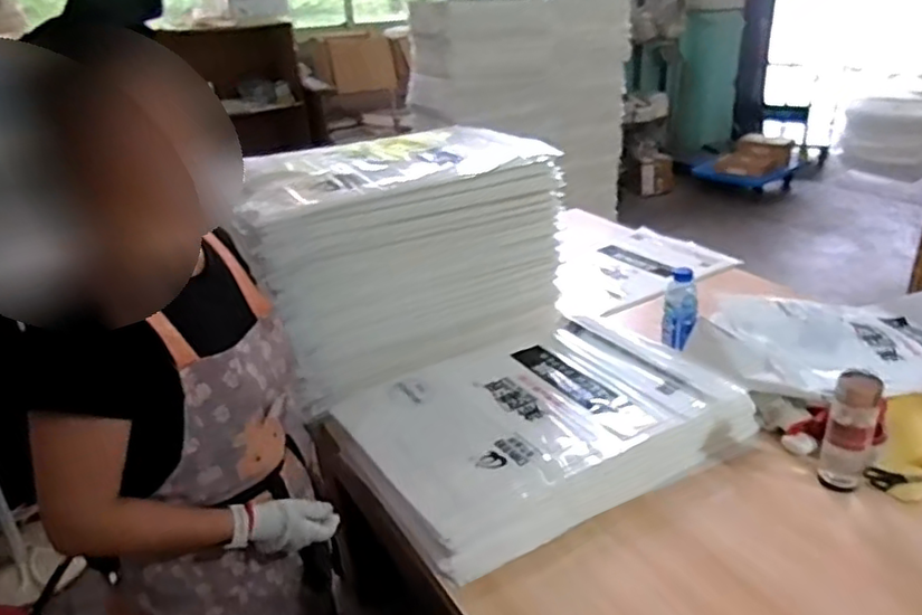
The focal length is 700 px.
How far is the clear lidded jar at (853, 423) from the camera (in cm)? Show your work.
Endpoints: (865, 371), (837, 490)
Actual size ~ 18.9 cm
Size in the image = sqrt((865 - 837)**2 + (490 - 371)**2) = 122 px
Distance from the camera = focal length * actual size / size in the image = 700 * 18.9 / 122 = 108.4 cm
